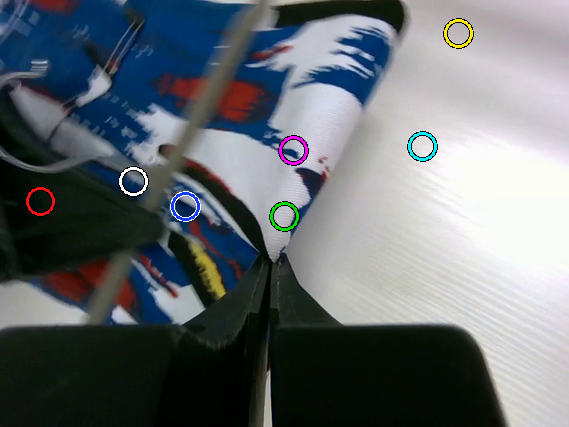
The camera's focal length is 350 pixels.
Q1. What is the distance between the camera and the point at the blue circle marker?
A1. About 0.214 metres

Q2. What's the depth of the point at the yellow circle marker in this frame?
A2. About 0.222 metres

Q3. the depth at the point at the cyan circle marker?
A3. About 0.223 metres

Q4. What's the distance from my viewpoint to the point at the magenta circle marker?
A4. About 0.164 metres

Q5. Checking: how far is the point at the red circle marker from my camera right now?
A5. About 0.184 metres

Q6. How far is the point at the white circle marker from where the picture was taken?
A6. About 0.235 metres

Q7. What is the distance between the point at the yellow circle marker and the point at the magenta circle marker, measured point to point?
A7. About 0.148 metres

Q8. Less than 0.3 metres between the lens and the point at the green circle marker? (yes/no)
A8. Yes

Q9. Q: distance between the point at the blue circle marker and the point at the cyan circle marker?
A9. About 0.153 metres

